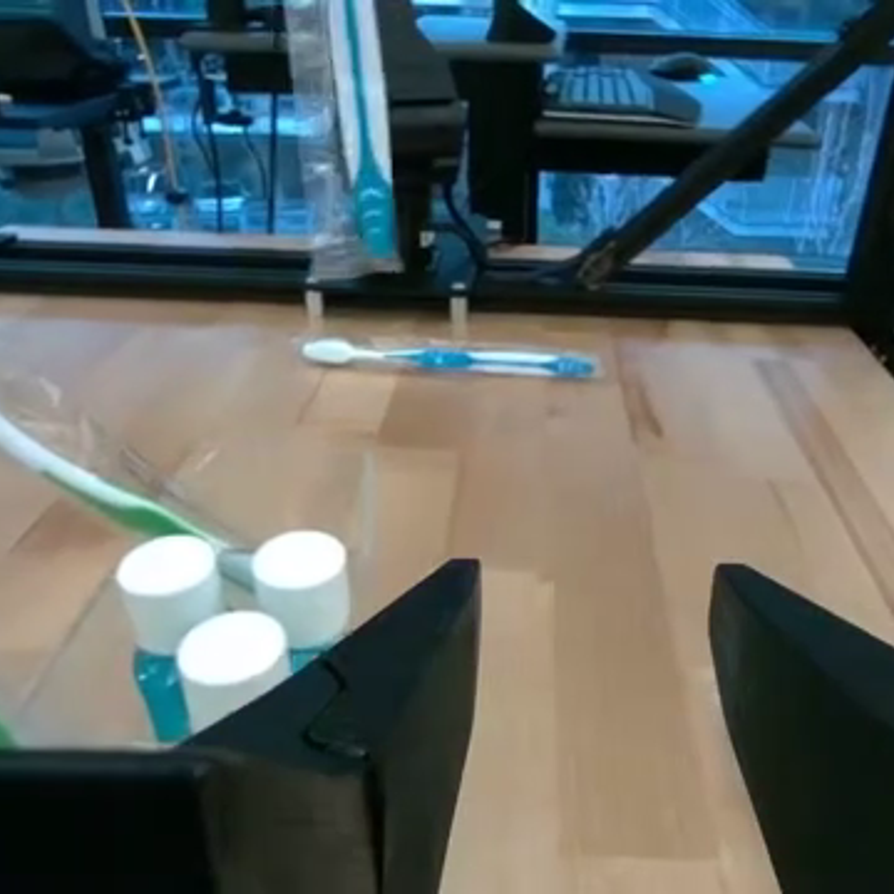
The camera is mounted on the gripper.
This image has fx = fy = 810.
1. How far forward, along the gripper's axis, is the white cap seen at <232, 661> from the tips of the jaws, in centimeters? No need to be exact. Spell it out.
five centimetres
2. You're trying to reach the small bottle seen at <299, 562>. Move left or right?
left
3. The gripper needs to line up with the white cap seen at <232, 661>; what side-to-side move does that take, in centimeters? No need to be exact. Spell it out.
seven centimetres to the left
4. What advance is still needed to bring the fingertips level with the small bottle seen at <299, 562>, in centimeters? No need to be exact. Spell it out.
eight centimetres
